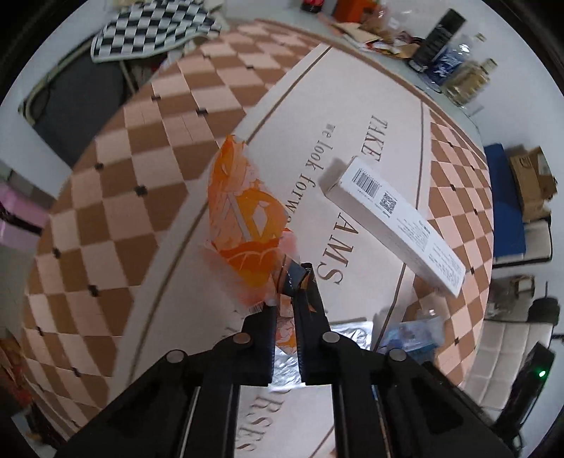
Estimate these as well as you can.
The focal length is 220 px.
Of the pair the spot at pixel (442,117) and the spot at pixel (201,411), the one farther out is the spot at pixel (442,117).
In this image, the depth of the spot at pixel (127,203) is roughly 20cm.
As for the spot at pixel (167,99) and the spot at pixel (104,273), the farther away is the spot at pixel (167,99).
The range from the camera to the spot at pixel (382,77) is 35cm.
The distance separating the spot at pixel (403,91) and the spot at pixel (201,411) is roughly 58cm.
The actual distance between the spot at pixel (382,77) and the spot at pixel (104,273) is close to 61cm.
